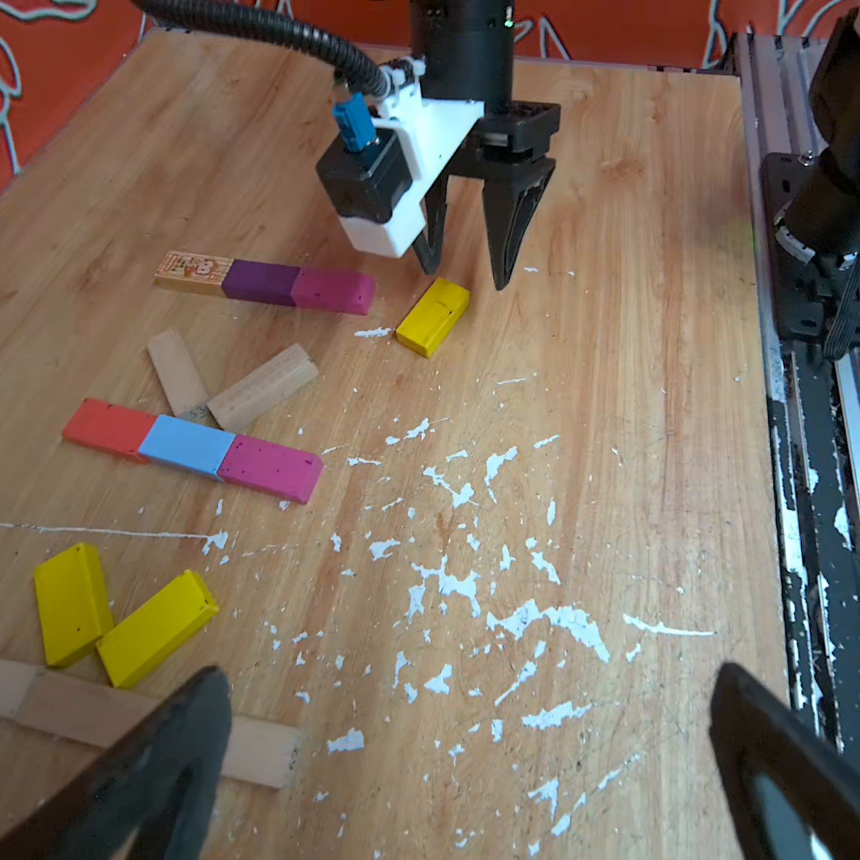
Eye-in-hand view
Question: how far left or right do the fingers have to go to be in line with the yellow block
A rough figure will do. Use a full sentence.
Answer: Centering the tool tip on the yellow block calls for a sideways translation of 23 centimetres left.

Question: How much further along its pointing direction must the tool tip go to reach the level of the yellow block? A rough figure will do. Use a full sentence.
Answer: For the fingertips to be even with the yellow block, the arm must advance 14 centimetres.

